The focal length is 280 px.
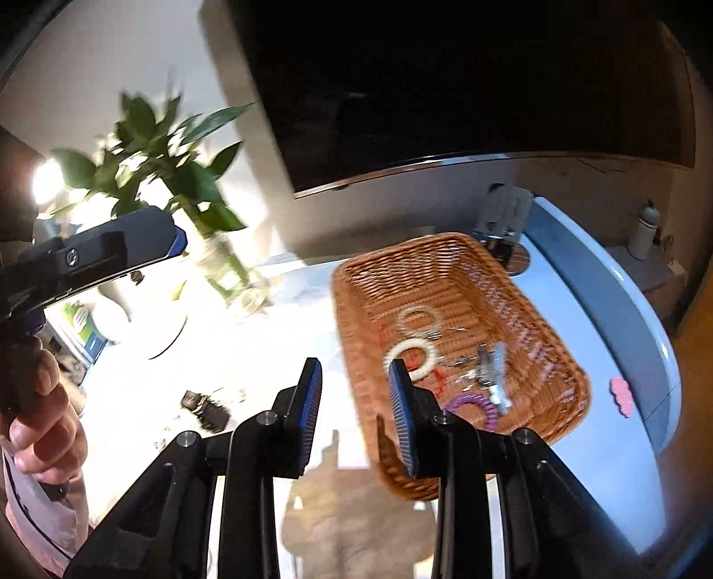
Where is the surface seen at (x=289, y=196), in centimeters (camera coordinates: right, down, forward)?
(-11.7, -17.8, 45.6)

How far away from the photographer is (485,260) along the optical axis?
1.002 feet

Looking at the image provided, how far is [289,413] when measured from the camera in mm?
81

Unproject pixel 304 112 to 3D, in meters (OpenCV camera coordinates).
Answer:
(-0.063, -0.224, 0.276)

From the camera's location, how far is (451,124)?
27.9cm

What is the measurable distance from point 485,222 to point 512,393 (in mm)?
244

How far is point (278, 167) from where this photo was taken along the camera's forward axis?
41.8 cm

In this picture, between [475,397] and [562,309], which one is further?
[562,309]

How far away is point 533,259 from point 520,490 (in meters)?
0.42

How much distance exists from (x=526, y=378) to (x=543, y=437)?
0.09 metres

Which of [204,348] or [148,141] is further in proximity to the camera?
[204,348]

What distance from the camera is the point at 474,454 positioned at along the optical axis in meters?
0.06

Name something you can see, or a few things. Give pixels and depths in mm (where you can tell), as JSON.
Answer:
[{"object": "purple coil", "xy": [472, 399], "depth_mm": 227}, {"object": "white ring", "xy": [411, 356]}, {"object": "plant", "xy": [178, 156], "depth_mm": 273}, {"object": "pale thin bangle", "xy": [418, 321]}, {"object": "dark TV", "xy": [445, 89], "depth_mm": 249}, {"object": "wicker basket", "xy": [449, 285], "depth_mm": 362}]

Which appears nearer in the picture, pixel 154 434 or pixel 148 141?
pixel 148 141

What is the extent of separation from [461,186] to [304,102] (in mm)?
300

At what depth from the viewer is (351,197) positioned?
0.46m

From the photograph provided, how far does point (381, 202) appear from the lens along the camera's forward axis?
0.46m

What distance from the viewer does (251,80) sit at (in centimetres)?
24.2
